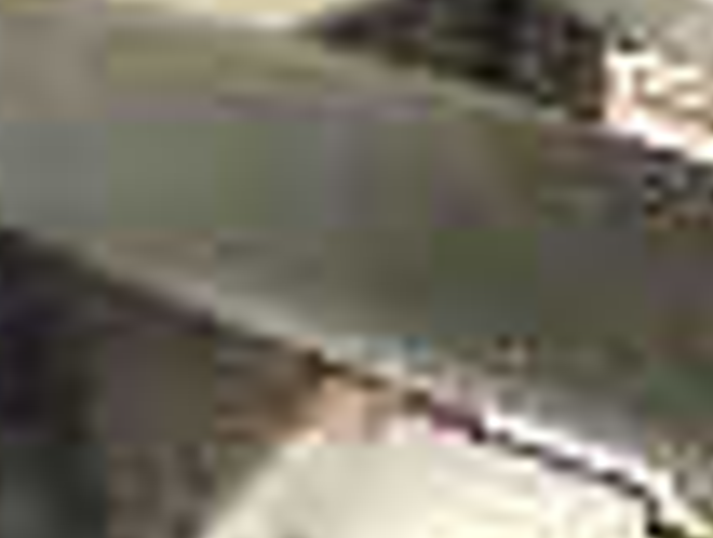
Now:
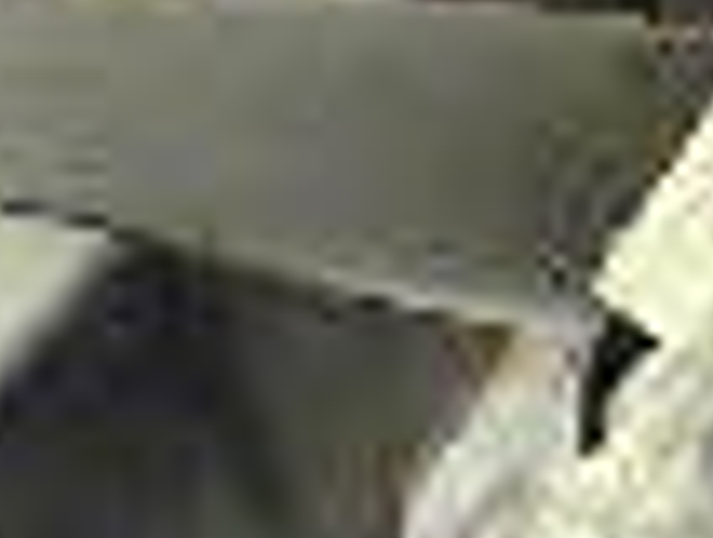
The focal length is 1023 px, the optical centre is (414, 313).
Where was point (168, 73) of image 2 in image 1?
[55, 72]
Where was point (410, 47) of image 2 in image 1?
[298, 94]
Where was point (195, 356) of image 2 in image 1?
[30, 352]
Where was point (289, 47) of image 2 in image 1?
[178, 69]
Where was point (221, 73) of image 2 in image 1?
[113, 81]
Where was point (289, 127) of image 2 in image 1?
[171, 144]
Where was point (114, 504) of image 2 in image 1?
out of view
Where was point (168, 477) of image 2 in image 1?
out of view
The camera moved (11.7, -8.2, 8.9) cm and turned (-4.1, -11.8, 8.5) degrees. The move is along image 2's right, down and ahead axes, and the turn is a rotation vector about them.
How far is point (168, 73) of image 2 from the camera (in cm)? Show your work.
Same point in image 1: (55, 72)
Lens distortion: too large to triangulate
Depth by eye ≈ 210.5 cm
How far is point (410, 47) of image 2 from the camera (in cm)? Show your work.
Same point in image 1: (298, 94)
Lens distortion: small
Corrected for the turn = (298, 94) rotated by (4.1, 11.8, -8.5) degrees = (472, 22)
Shift in x = 472 - 410 = 62 px
Pixels from centre = 472 - 414 = 58 px
Depth = (focal length · move right - pixels from centre · move ahead) / shift = (1023 · 11.7 - 58 · 8.9) / 62 = (11969.1 - 516.2) / 62 = 11452.9 / 62 = 184.7 cm
